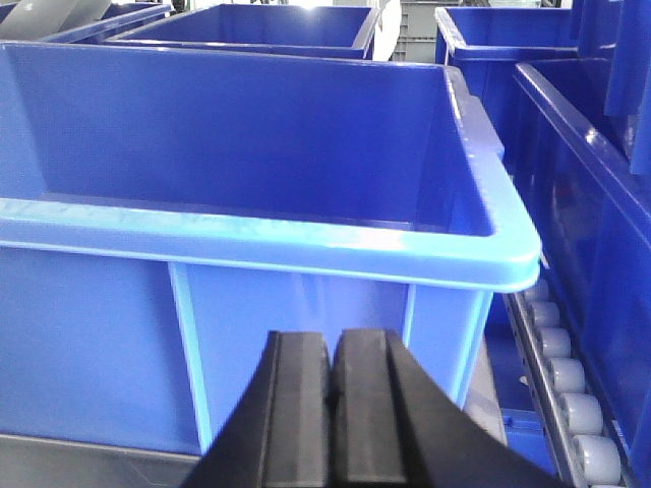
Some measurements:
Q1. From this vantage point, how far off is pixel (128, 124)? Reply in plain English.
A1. The camera is 548 millimetres from pixel (128, 124).

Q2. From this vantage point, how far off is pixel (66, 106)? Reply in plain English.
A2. The camera is 548 millimetres from pixel (66, 106).

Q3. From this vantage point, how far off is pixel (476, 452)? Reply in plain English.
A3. The camera is 70 millimetres from pixel (476, 452).

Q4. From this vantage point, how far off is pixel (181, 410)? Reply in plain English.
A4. The camera is 278 millimetres from pixel (181, 410).

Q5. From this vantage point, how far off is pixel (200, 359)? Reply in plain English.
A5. The camera is 254 millimetres from pixel (200, 359).

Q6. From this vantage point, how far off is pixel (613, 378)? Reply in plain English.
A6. The camera is 359 millimetres from pixel (613, 378).

